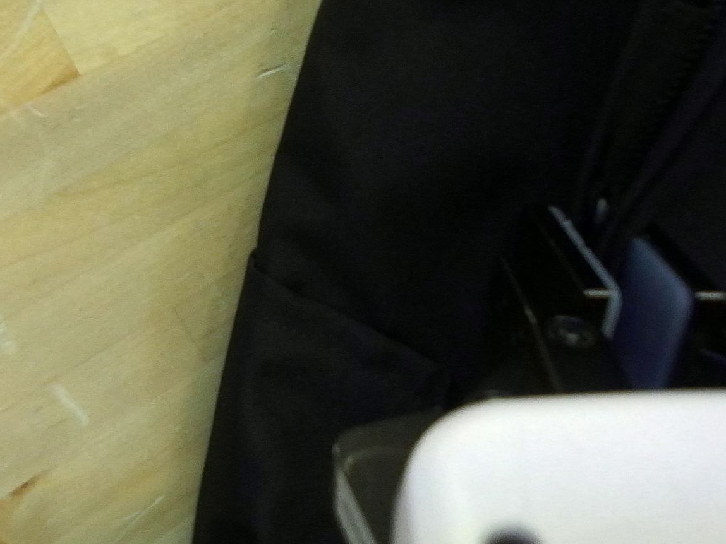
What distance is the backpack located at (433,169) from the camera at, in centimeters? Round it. 19 centimeters
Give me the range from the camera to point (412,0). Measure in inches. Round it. 7 inches
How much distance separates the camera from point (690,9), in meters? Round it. 0.14 meters
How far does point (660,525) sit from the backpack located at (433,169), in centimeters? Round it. 13 centimeters
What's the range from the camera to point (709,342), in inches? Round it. 5 inches
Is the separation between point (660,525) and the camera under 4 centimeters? No
